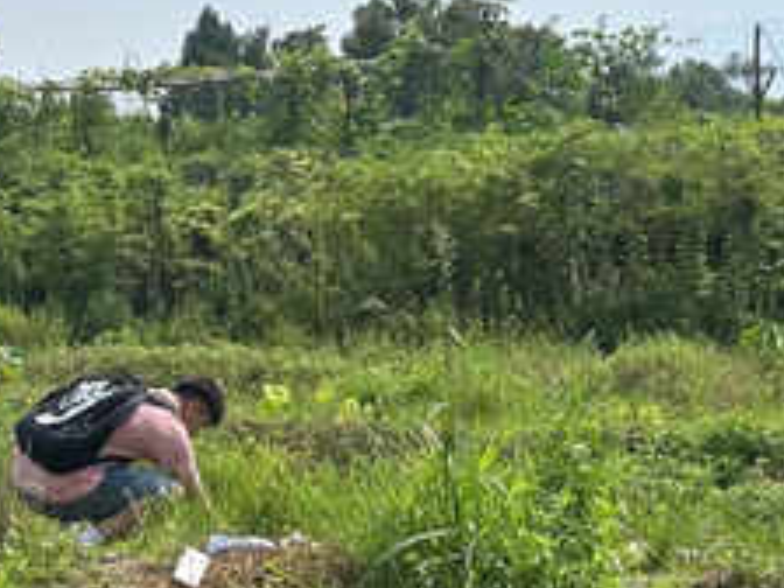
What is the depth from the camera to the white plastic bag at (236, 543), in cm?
478.1
